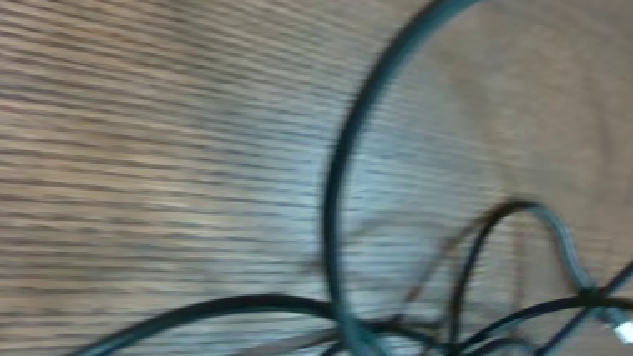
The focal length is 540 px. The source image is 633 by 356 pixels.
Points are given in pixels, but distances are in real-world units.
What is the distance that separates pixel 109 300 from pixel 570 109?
0.164 metres

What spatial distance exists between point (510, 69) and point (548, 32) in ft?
0.066

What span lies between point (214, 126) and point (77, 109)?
0.099 ft

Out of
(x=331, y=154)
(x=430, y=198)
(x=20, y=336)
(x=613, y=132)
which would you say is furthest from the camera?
(x=613, y=132)

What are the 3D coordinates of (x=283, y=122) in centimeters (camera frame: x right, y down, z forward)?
(-0.8, -1.4, 13.8)

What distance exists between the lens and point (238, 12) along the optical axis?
127 millimetres

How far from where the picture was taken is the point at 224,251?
0.136 meters

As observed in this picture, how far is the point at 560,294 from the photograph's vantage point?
0.216 m

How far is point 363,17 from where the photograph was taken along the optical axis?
14.4 centimetres

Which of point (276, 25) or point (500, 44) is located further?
point (500, 44)

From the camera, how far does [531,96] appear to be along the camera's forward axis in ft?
0.601

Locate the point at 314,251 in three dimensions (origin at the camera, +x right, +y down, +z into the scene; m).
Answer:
(-0.001, 0.021, 0.150)

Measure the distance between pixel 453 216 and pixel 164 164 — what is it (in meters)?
0.095

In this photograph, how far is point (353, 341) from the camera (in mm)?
163

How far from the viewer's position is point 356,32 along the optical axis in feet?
0.472

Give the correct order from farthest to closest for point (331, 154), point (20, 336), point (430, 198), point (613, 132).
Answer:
point (613, 132) → point (430, 198) → point (331, 154) → point (20, 336)

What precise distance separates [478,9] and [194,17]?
3.40 inches

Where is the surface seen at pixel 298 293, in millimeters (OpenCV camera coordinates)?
(-5, 32, 150)

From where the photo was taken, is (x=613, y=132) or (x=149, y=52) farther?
(x=613, y=132)

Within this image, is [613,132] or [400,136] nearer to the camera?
[400,136]

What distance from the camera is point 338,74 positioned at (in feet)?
0.470

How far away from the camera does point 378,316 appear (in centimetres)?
16.7
